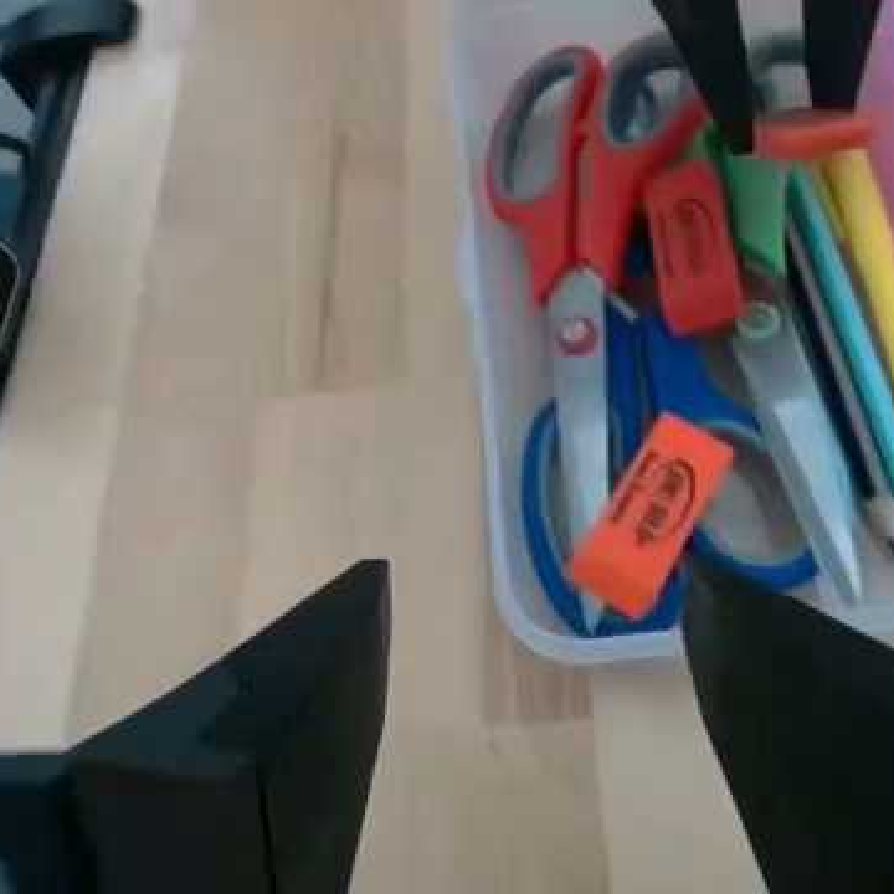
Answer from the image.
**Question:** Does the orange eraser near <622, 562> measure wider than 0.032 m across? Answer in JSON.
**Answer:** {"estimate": false}

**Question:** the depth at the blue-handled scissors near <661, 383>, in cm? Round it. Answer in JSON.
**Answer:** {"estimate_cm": 21}

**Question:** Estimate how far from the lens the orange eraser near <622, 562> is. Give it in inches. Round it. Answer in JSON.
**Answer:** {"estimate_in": 7}

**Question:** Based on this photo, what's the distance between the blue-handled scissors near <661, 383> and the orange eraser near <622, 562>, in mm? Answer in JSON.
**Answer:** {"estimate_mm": 55}

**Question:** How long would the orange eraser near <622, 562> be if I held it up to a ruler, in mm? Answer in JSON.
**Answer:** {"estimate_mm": 49}

